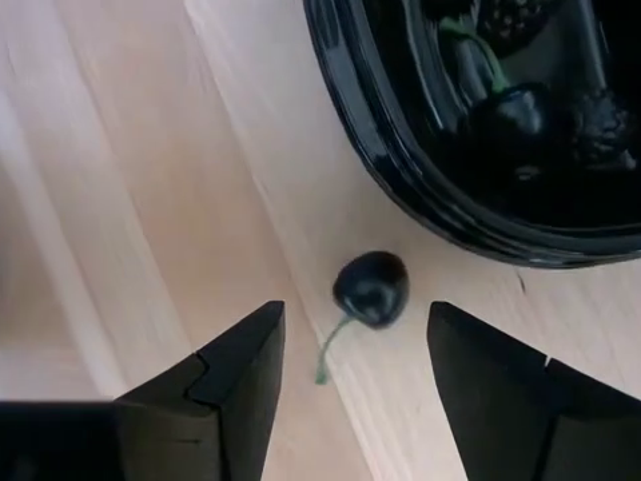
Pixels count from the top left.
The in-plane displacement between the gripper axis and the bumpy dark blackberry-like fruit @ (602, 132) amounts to 7.4 cm right and 4.3 cm up.
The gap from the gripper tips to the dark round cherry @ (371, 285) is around 3.8 cm.
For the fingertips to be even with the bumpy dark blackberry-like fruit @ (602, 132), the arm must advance 3.5 cm.
